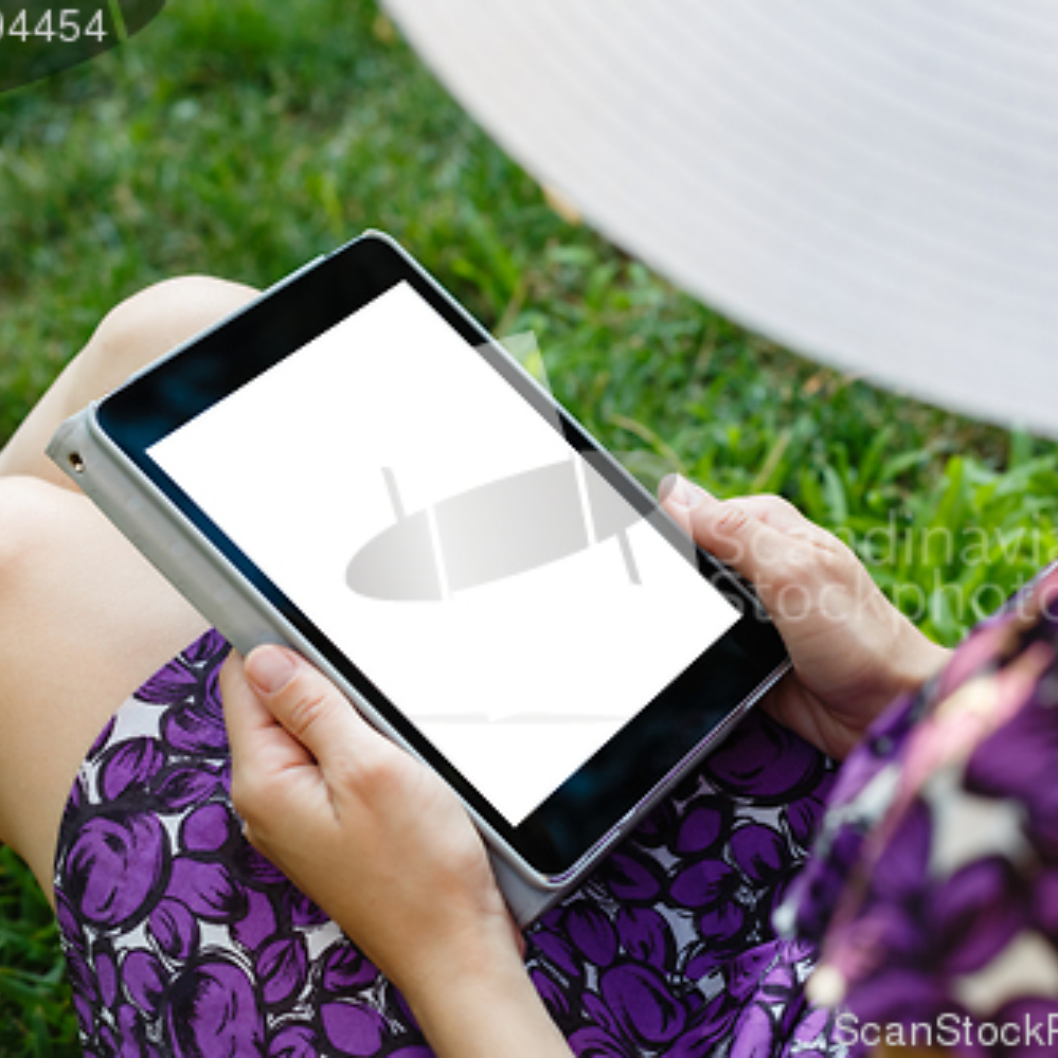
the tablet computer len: 20.1 centimeters
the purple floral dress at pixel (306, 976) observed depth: 63.2 centimeters
